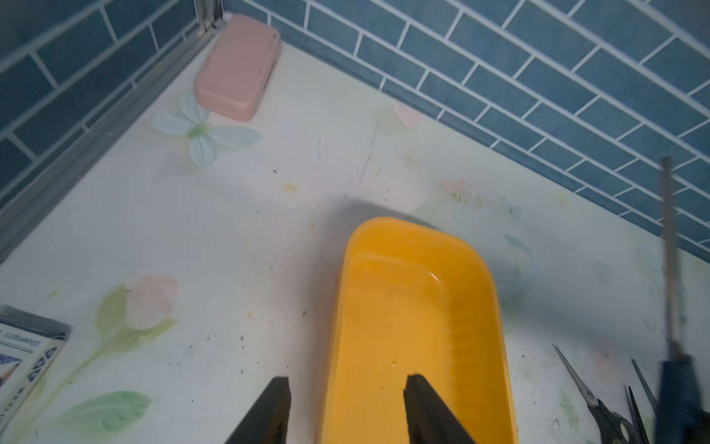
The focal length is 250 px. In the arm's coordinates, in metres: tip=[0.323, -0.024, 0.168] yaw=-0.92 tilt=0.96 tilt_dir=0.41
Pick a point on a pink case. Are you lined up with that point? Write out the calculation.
Pink case: pixel (235, 71)
Where the gripper would land if it went straight down: (294, 368)
Offset right in the image ≈ -0.109 m
Offset up in the image ≈ 0.327 m
Image right, in the arm's axes = (cos(yaw), sin(yaw)) = (cos(-0.92), sin(-0.92)) = (0.606, -0.796)
Image up, in the arm's axes = (-sin(yaw), cos(yaw)) = (0.796, 0.606)
Move = offset right * image right + offset up * image up = -0.109 * (0.606, -0.796) + 0.327 * (0.796, 0.606) = (0.194, 0.285) m
Goal = tip + move = (0.323, -0.024) + (0.194, 0.285) = (0.517, 0.261) m
Length of the move = sqrt(0.194^2 + 0.285^2) = 0.345 m
Lined up (within 0.02 m)? 0.345 >= 0.02, so no
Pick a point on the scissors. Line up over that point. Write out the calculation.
Scissors: pixel (612, 424)
Where the gripper would land if it went straight down: (294, 368)
Offset right in the image ≈ 0.400 m
Offset up in the image ≈ -0.061 m
Image right, in the arm's axes = (cos(yaw), sin(yaw)) = (cos(-0.92), sin(-0.92)) = (0.606, -0.796)
Image up, in the arm's axes = (-sin(yaw), cos(yaw)) = (0.796, 0.606)
Move = offset right * image right + offset up * image up = 0.400 * (0.606, -0.796) + (-0.061) * (0.796, 0.606) = (0.194, -0.355) m
Goal = tip + move = (0.323, -0.024) + (0.194, -0.355) = (0.517, -0.379) m
Length of the move = sqrt(0.194^2 + (-0.355)^2) = 0.405 m
Already lined up (within 0.02 m)? 0.405 >= 0.02, so no
